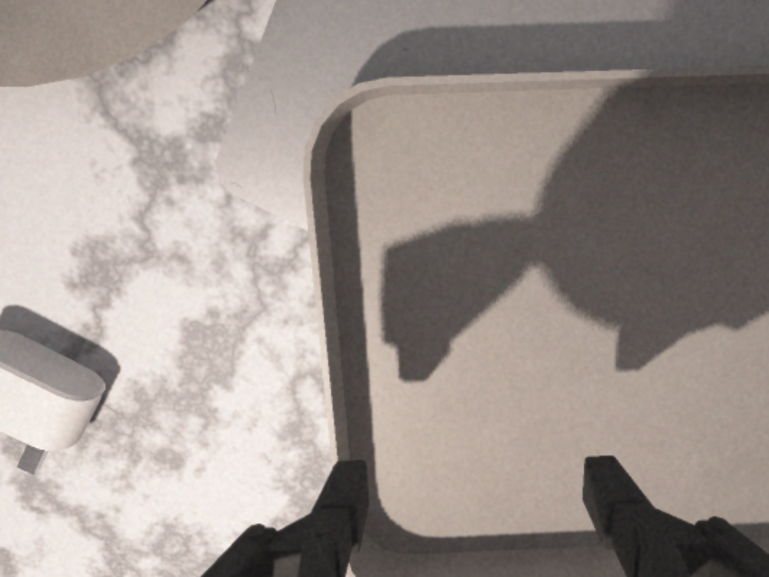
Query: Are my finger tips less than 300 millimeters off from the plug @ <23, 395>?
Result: yes
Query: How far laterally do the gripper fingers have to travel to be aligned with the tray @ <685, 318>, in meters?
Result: right 0.081 meters
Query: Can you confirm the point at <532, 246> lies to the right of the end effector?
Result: yes
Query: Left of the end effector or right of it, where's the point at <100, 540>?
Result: left
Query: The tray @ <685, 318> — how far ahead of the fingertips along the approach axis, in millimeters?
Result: 49 millimeters
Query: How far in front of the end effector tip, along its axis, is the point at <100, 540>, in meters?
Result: 0.047 meters
